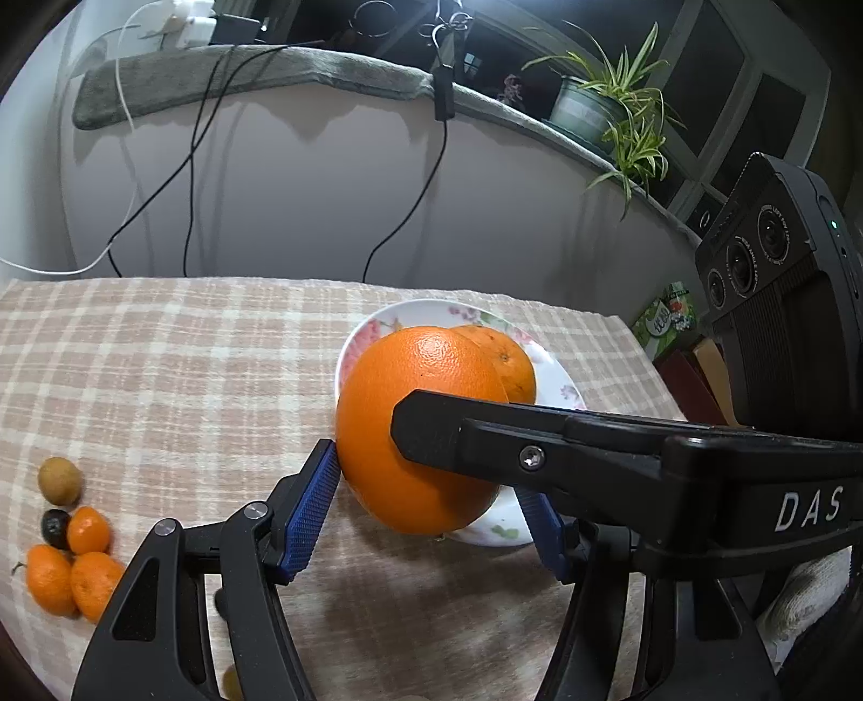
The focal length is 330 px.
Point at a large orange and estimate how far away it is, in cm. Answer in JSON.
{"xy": [511, 361], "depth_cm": 18.2}
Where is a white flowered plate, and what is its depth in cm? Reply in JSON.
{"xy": [501, 527], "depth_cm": 15.2}
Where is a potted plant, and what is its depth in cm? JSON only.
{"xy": [615, 103], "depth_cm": 33.3}
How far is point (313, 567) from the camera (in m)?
0.132
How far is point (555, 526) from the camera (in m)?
0.070
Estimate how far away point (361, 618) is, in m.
0.120
